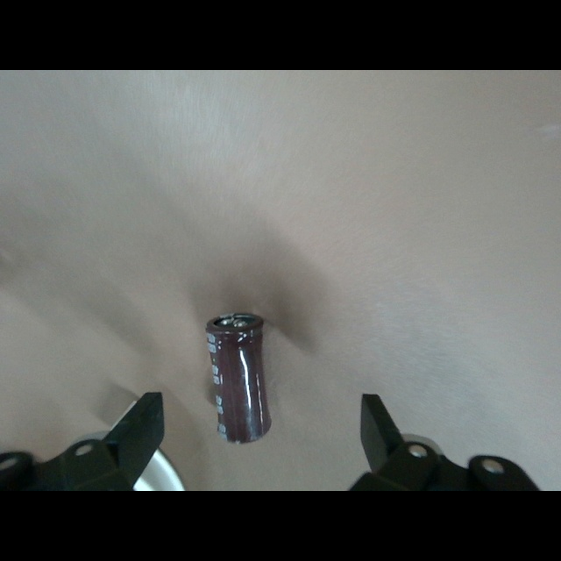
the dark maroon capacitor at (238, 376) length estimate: 6.5 cm
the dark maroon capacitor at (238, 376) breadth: 2.5 cm
